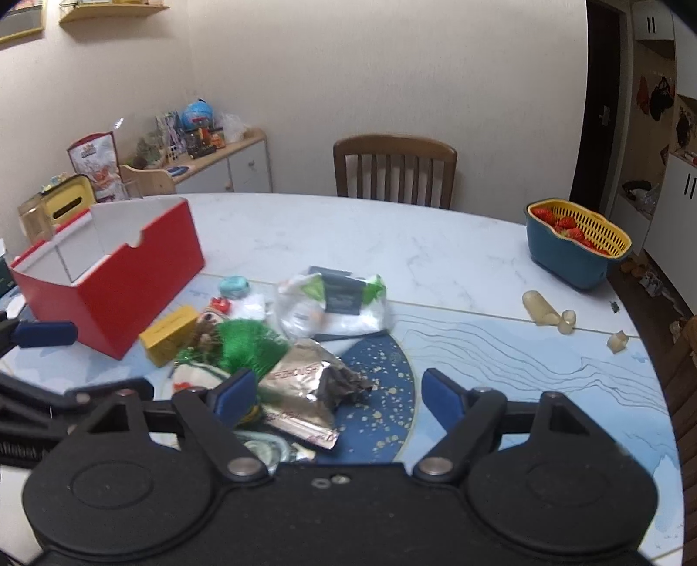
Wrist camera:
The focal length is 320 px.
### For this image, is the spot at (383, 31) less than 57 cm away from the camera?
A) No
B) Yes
A

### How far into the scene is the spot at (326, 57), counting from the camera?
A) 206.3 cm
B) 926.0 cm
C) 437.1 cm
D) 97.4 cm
D

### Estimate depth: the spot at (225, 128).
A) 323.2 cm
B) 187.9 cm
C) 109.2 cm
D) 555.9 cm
C

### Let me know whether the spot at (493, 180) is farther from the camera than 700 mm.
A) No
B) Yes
B

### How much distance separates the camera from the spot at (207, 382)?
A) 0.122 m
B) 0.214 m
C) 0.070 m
B

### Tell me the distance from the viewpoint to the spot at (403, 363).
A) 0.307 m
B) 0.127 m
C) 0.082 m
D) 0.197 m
A

